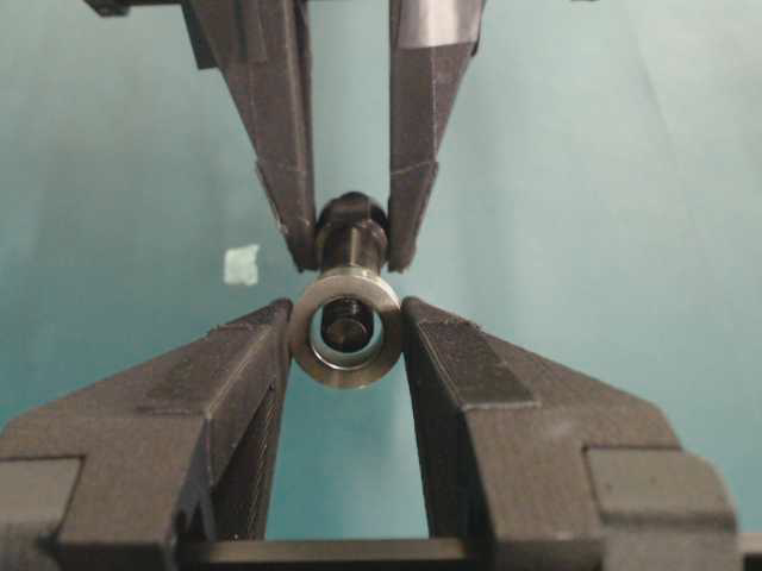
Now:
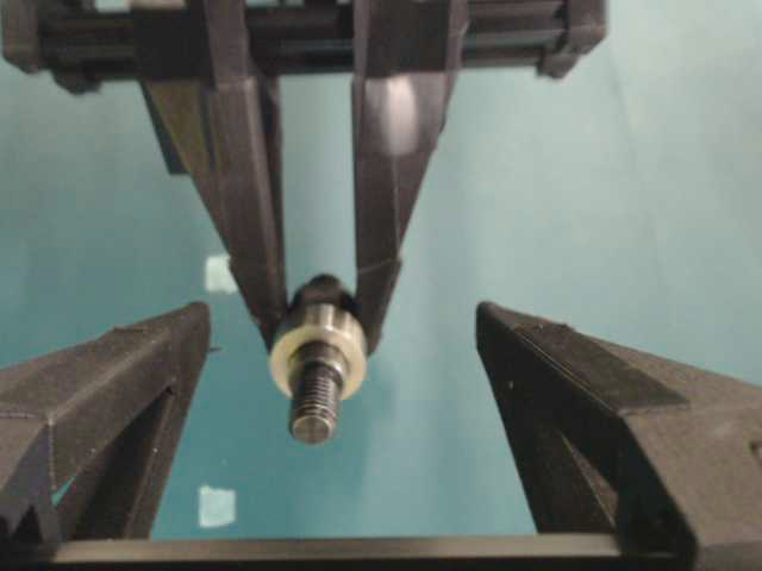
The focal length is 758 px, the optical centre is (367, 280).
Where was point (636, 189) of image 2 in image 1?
[673, 174]
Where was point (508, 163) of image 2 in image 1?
[536, 145]
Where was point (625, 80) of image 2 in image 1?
[655, 68]
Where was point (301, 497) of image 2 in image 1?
[313, 498]
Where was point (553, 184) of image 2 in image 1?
[584, 167]
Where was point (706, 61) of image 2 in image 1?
[737, 52]
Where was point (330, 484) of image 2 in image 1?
[345, 484]
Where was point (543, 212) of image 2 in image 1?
[575, 194]
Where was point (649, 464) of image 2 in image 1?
on the gripper
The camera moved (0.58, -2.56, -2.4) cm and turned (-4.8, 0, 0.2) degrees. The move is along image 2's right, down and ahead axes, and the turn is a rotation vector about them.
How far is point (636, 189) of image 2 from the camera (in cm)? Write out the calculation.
Same point in image 1: (673, 174)
Lens distortion: small
With the camera's turn undone = (673, 174) rotated by (4.8, 0, -0.2) degrees = (677, 107)
Disparity in y = 107 − 189 = -82 px
Pixels from centre = 107 − 280 = -173 px
Depth = (focal length × move down − pixels from centre × move ahead) / disparity = (758 × (-2.56) − (-173) × (-2.4)) / (-82) = (-1940.48 − 415.2) / (-82) = -2355.68 / (-82) = 28.7 cm
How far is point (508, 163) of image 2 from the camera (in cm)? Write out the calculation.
Same point in image 1: (536, 145)
Lens distortion: small
With the camera's turn undone = (536, 145) rotated by (4.8, 0, -0.2) degrees = (539, 78)
Disparity in y = 78 − 163 = -85 px
Pixels from centre = 78 − 280 = -202 px
Depth = (focal length × move down − pixels from centre × move ahead) / disparity = (758 × (-2.56) − (-202) × (-2.4)) / (-85) = (-1940.48 − 484.8) / (-85) = -2425.28 / (-85) = 28.5 cm
